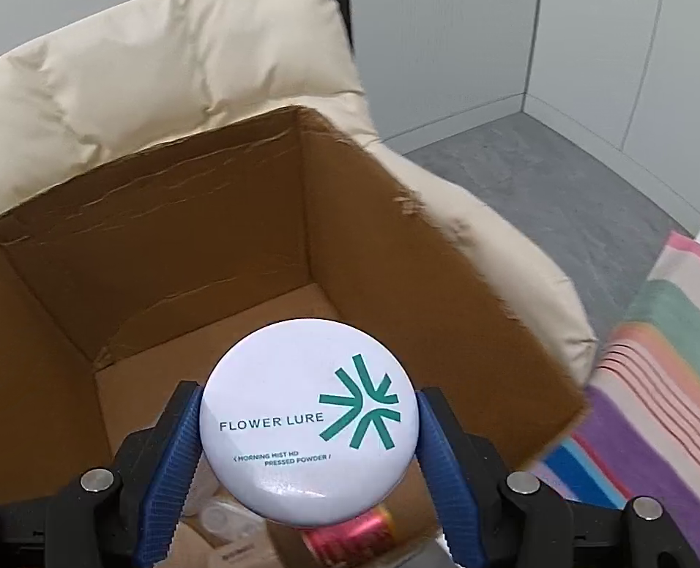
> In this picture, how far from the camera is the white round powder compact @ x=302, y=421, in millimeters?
105 millimeters or so.
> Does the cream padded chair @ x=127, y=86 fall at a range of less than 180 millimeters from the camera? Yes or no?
No.
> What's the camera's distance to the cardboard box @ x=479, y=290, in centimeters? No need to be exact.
Looks like 23 centimeters.
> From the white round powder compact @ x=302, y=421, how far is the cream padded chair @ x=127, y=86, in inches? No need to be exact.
About 18 inches.
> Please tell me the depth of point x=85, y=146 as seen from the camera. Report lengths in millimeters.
Roughly 413 millimeters from the viewpoint.
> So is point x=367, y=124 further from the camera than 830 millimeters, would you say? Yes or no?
No.
